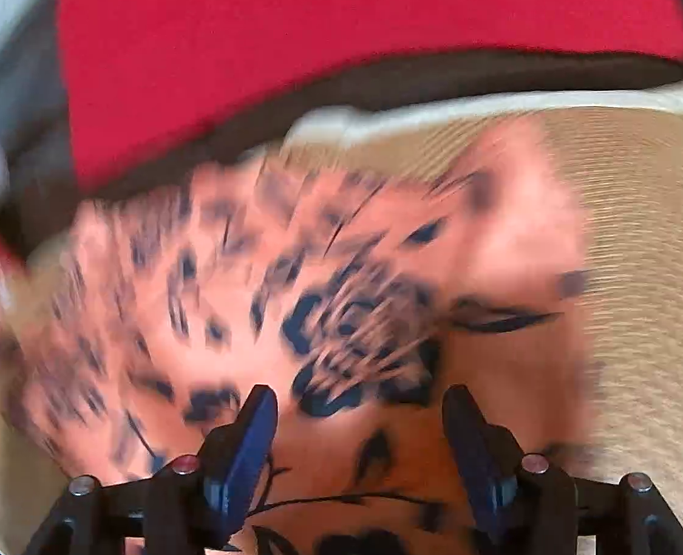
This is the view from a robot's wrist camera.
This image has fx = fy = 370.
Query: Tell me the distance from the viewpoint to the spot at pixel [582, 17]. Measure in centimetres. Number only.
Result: 25.9
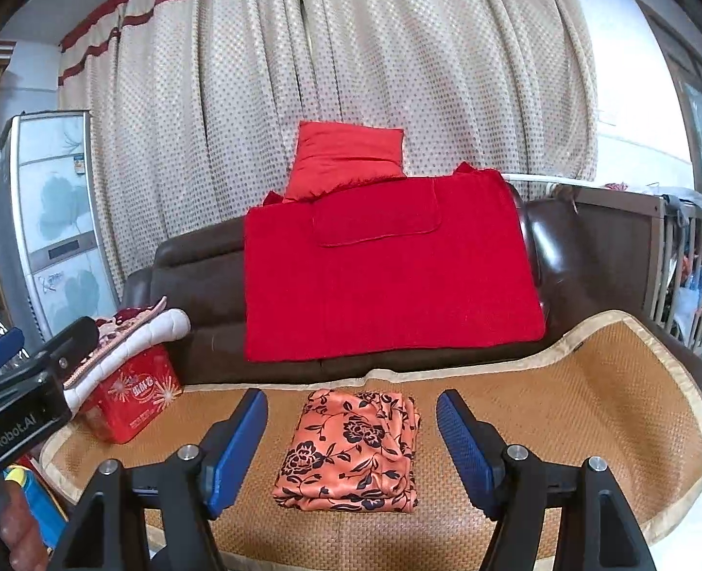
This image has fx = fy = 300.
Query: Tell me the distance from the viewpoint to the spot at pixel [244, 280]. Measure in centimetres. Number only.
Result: 92.2
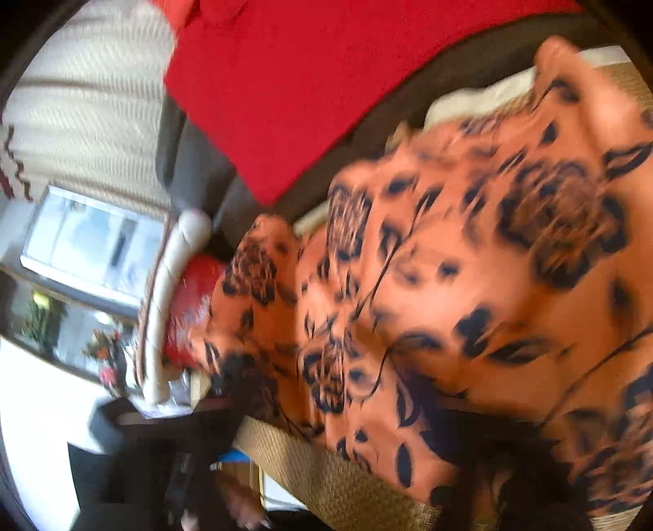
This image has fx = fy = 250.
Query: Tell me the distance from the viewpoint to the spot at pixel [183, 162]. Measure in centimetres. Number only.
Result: 60.8
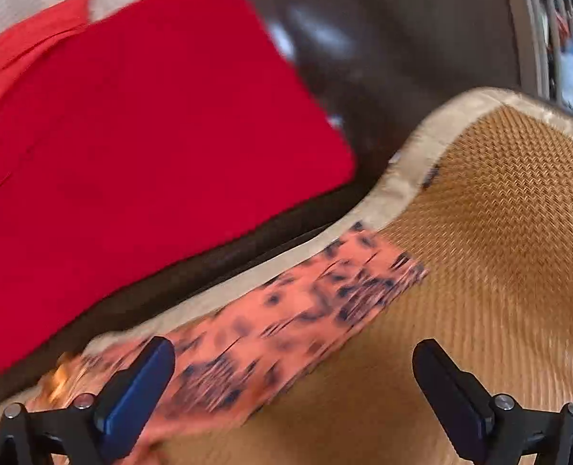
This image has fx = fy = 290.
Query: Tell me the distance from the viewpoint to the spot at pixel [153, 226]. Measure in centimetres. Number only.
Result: 39.8
